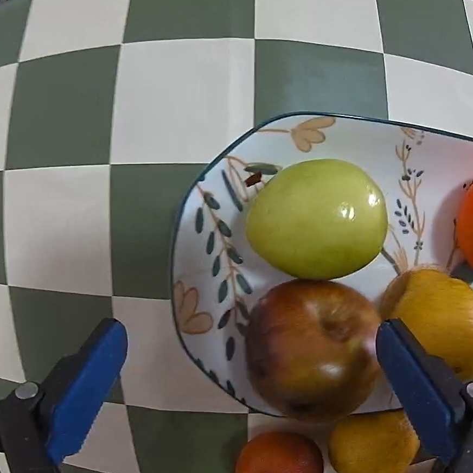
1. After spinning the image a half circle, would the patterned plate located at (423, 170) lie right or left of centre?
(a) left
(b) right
(a) left
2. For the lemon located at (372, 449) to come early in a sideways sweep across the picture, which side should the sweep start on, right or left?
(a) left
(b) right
(b) right
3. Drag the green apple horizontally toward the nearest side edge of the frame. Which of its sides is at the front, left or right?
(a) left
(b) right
(b) right
